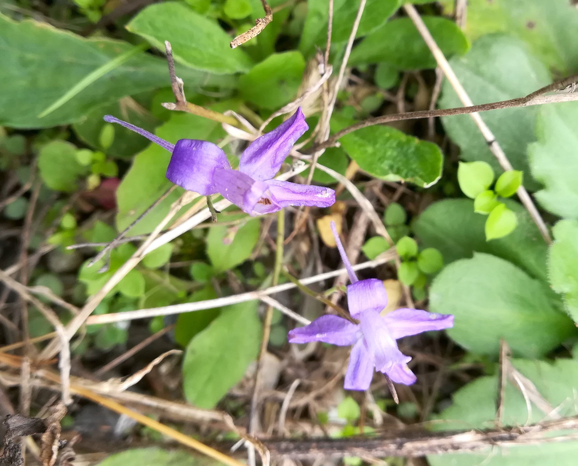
depth at the point at (24, 74) (centimeters): 9.8
the broad green leaf located at (492, 85) camera depth (centimeters): 10.8
the point at (565, 154) vs the purple flower with spur located at (249, 175) closest: purple flower with spur located at (249, 175)
the point at (214, 162) depth value (centimeters): 6.8
